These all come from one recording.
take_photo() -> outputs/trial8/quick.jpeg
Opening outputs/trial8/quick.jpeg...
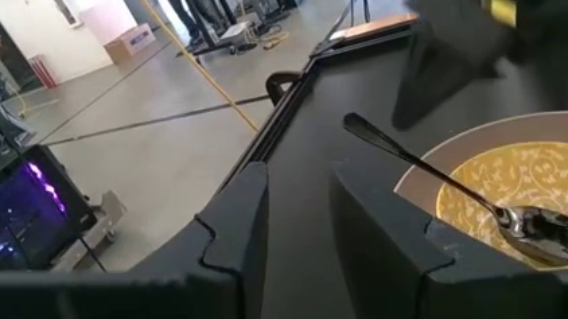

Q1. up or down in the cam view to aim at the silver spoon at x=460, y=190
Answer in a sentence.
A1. Move down in the image.

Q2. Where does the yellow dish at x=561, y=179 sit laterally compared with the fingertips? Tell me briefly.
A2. About 8.1 inches right.

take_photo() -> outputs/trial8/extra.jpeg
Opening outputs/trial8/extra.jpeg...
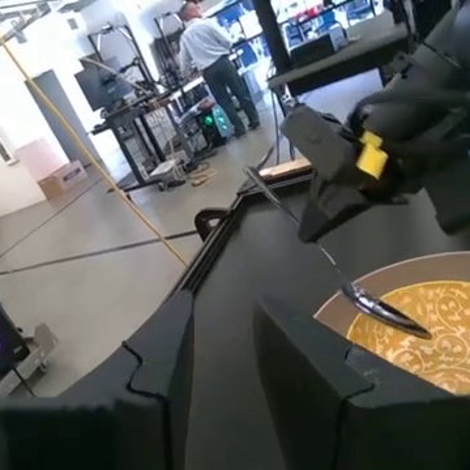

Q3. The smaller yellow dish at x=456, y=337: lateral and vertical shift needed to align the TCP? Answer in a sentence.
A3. That's 7.5 inches right and 4.8 inches down.

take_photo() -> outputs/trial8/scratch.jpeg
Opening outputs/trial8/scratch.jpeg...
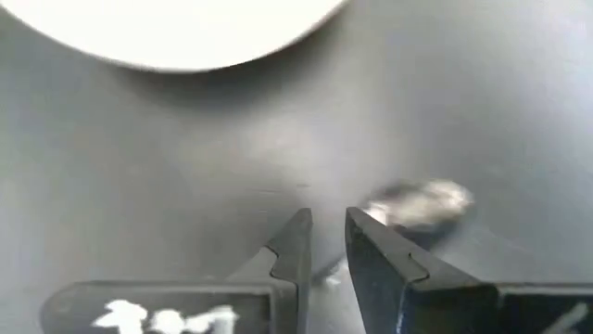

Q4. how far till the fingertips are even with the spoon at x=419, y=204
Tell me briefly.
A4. Estimated 3.0 inches.

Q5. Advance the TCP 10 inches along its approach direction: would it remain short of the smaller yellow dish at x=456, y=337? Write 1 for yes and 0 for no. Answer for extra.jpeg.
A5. 0

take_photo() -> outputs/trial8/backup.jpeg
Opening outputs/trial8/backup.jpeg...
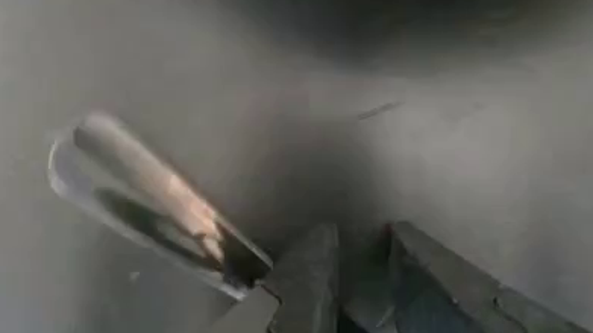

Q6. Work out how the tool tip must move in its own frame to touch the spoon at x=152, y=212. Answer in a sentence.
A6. Shift 1.8 inches left, 0.3 inches up and 0.0 inches back.

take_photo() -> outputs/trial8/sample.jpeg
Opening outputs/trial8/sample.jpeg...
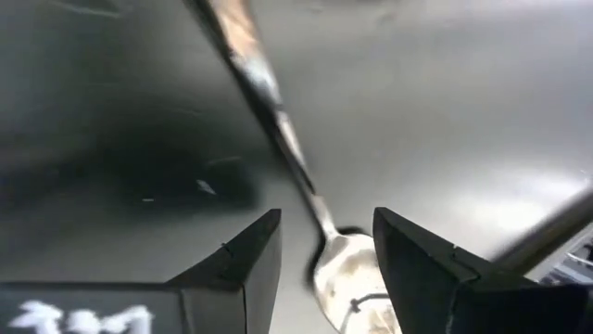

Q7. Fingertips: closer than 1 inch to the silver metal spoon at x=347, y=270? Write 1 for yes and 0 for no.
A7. 0

